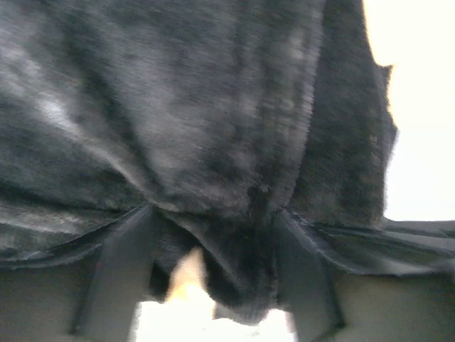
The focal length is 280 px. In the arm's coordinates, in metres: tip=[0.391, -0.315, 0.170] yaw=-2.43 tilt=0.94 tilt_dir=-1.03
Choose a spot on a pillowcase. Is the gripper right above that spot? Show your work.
Pillowcase: pixel (214, 142)
Where the gripper would land: (215, 205)
Gap right in the picture ≈ -0.006 m
Gap up in the picture ≈ 0.030 m
Picture right, in the arm's axes = (cos(yaw), sin(yaw)) = (cos(-2.43), sin(-2.43)) = (-0.757, -0.653)
Picture up, in the arm's axes = (-sin(yaw), cos(yaw)) = (0.653, -0.757)
Move = gap right × picture right + gap up × picture up = -0.006 × (-0.757, -0.653) + 0.030 × (0.653, -0.757) = (0.024, -0.019) m
Goal = tip + move = (0.391, -0.315) + (0.024, -0.019) = (0.415, -0.334) m
Length of the move = √(0.024² + (-0.019)²) = 0.031 m
Lined up (within 0.02 m)? 0.031 ≥ 0.02, so no
